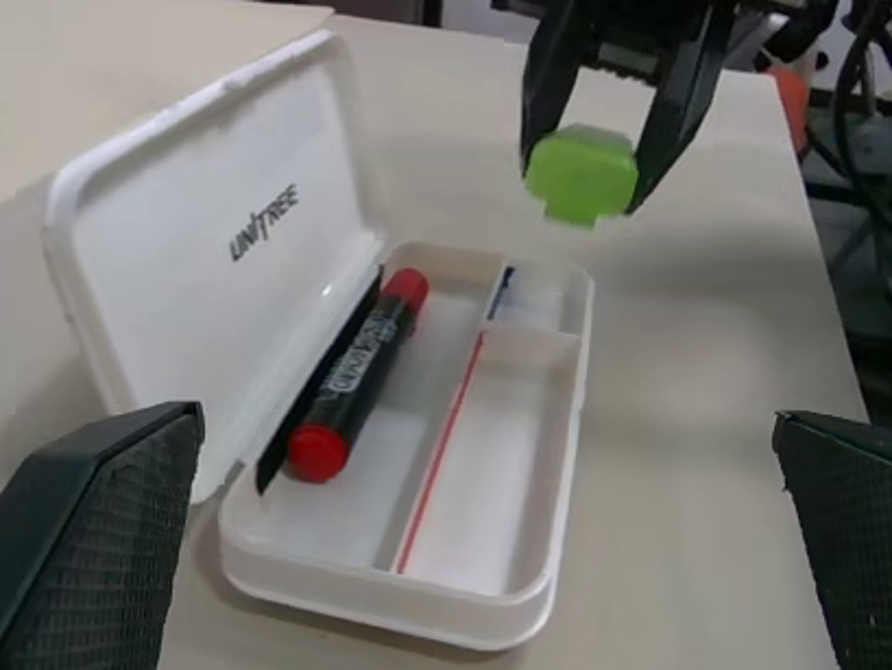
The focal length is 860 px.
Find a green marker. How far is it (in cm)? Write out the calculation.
Position in the image: (581, 171)
Opposite edges: (531, 163), (633, 189)
Size in pixels = √((633 - 531)² + (189 - 163)²) = 105 px
True size ≈ 3.0 cm
Depth = focal length × true size / size in pixels = 860 × 3.0 / 105 = 24.6 cm
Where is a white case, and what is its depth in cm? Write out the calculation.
Position in the image: (219, 247)
Opposite edges: (179, 102), (545, 621)
Size in pixels = √((545 - 179)² + (621 - 102)²) = 635 px
True size ≈ 15.7 cm
Depth = focal length × true size / size in pixels = 860 × 15.7 / 635 = 21.3 cm
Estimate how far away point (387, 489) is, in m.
0.263
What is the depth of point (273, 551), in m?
0.211
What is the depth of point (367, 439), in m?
0.282
